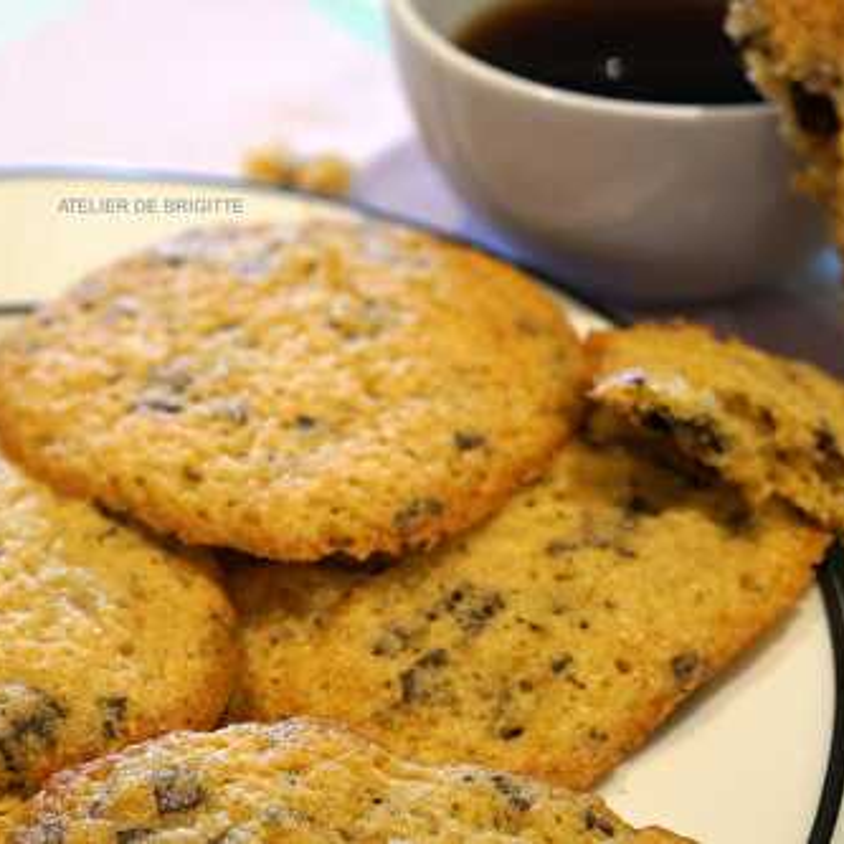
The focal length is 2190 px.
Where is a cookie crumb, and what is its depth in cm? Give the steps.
Pixel: (300, 171)
Edges: (244, 160), (351, 178)
Span in pixels = √((351 - 244)² + (178 - 160)²) = 109 px
Actual span ≈ 1.8 cm
Distance = focal length × actual span / span in pixels = 2190 × 1.8 / 109 = 36.2 cm
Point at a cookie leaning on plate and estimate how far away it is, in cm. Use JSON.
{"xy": [290, 389], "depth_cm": 27.6}
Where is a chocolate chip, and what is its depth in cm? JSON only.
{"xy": [16, 726], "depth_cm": 24.3}
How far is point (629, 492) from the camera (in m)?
0.281
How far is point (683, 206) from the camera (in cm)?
32.0
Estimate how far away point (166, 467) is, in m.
0.266
